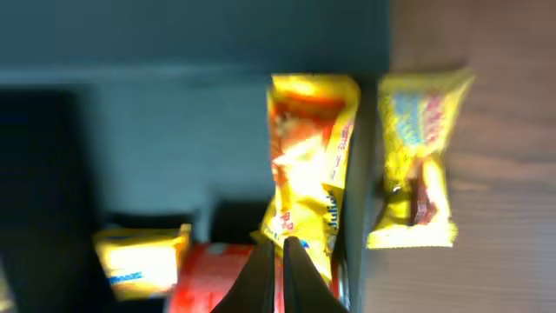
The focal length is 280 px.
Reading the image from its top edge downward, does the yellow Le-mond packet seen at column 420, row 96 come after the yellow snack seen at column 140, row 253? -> no
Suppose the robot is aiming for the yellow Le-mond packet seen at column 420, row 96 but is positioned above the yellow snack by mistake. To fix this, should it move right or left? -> right
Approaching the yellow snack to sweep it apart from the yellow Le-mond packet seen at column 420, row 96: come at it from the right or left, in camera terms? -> right
